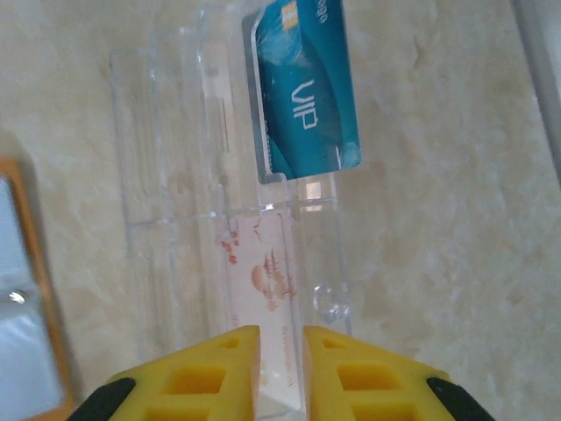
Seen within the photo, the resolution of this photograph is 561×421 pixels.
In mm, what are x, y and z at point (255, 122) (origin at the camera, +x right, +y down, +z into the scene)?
(-12, -45, 168)

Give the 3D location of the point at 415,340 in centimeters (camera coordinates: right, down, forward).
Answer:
(10.7, 10.0, 27.0)

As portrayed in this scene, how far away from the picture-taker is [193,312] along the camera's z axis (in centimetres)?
22.6

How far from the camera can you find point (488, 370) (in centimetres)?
28.7

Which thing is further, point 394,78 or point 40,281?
point 394,78

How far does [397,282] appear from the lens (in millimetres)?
268

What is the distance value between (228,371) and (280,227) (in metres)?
0.085

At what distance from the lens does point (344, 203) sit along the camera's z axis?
259 mm

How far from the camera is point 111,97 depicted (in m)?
0.219

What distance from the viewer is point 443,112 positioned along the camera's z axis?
28.7 cm

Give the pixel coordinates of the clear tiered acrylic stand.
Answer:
(167, 175)

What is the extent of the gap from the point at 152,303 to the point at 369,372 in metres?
0.181

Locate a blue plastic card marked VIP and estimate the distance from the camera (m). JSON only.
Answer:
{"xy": [307, 88], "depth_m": 0.153}

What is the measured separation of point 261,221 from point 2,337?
6.38 inches

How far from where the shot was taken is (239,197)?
23.2 cm

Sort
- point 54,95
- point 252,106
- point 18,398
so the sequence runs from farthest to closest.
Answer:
point 54,95 → point 18,398 → point 252,106

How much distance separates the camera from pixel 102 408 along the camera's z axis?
0.182ft

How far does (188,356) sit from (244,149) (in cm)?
17.7

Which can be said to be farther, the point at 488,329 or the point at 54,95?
the point at 488,329
